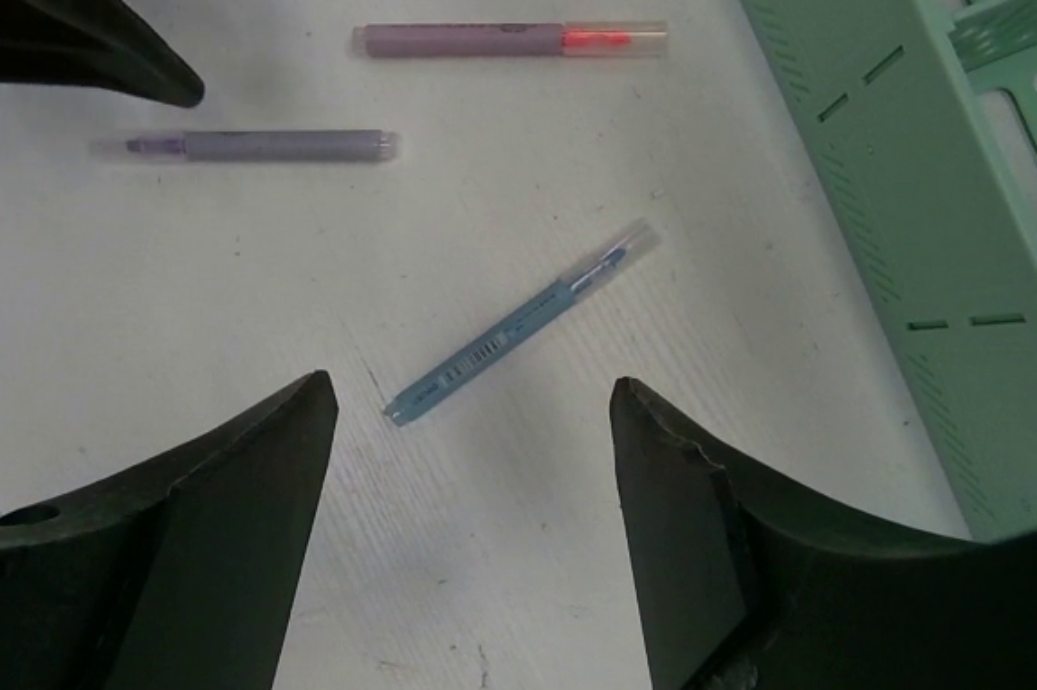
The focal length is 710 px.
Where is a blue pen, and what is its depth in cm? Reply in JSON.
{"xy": [518, 325], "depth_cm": 26.0}
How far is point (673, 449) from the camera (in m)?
0.105
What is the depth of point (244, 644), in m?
0.101
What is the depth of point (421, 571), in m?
0.265
